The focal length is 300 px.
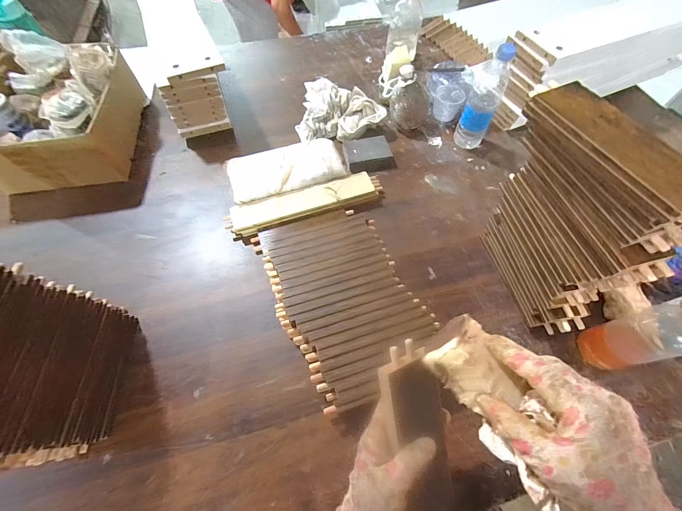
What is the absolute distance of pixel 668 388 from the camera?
464 millimetres

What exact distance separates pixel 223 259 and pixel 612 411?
55.7 centimetres

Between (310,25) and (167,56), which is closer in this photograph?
(167,56)

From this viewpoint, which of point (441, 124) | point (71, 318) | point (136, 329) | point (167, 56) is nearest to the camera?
point (71, 318)

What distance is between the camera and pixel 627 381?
0.466 meters

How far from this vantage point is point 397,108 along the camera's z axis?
685 mm

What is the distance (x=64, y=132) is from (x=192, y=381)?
1.703 ft

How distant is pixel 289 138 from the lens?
0.699m

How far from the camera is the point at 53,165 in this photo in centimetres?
57.6

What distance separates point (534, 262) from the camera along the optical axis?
0.453 metres

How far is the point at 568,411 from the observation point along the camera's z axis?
0.213 m

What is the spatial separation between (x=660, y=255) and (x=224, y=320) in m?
0.570

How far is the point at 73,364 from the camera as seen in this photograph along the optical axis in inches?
15.03

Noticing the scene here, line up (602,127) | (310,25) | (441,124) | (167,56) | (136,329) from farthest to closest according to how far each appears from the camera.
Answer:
(310,25)
(441,124)
(167,56)
(136,329)
(602,127)

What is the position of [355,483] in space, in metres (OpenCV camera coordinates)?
(0.014, 0.214, 0.283)

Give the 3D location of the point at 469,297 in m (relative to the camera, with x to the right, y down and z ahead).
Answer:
(0.229, 0.074, 0.535)

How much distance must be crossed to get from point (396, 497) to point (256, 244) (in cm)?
44.0

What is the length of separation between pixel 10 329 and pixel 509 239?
66.2cm

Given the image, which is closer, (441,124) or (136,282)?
(136,282)

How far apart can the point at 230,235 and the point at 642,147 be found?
59.0 centimetres

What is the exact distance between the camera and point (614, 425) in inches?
7.89

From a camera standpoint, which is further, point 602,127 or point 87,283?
point 87,283

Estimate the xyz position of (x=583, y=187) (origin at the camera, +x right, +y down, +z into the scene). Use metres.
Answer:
(0.268, -0.075, 0.333)
